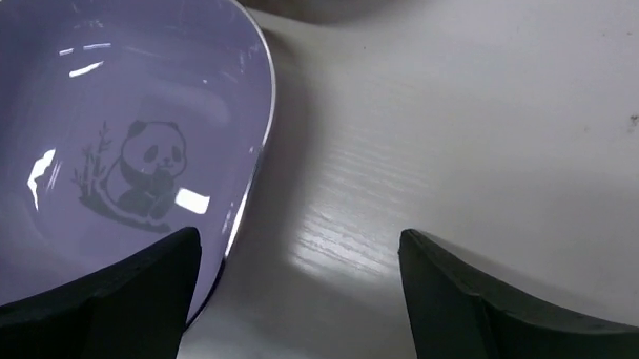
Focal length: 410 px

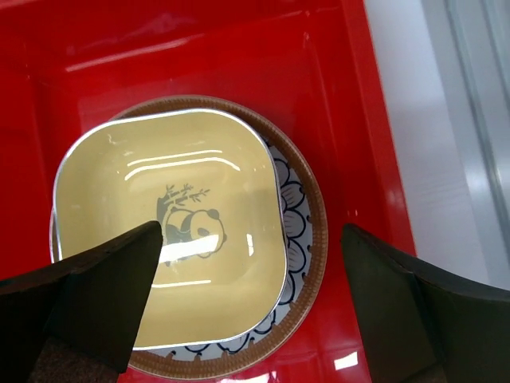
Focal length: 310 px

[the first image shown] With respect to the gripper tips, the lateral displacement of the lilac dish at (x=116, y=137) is eighty-seven millimetres left.
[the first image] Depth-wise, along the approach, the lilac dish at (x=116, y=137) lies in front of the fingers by fifty-eight millimetres.
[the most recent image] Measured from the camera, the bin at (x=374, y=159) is one hundred eighty-four millimetres away.
